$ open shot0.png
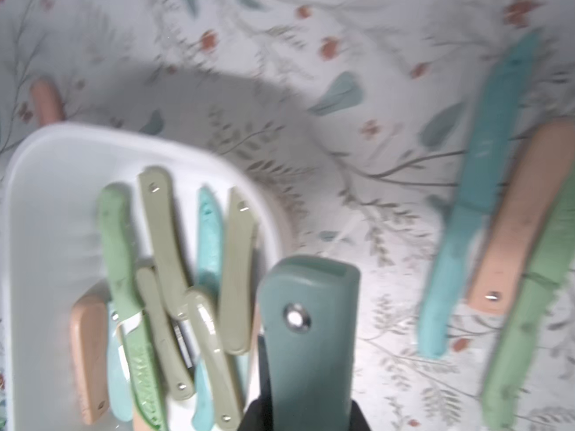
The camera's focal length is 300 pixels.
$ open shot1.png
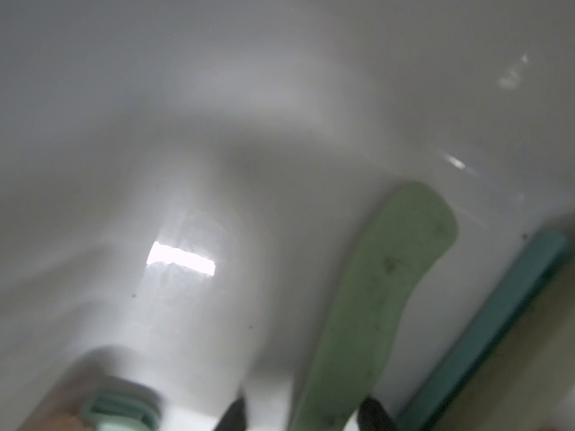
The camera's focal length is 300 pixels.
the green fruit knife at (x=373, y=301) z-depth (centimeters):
7.7
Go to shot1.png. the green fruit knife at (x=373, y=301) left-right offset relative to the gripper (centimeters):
right 1.6
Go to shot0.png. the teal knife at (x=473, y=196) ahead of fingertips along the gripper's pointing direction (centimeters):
9.7
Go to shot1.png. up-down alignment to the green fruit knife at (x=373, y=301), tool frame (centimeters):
up 4.2
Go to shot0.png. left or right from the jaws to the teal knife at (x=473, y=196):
right
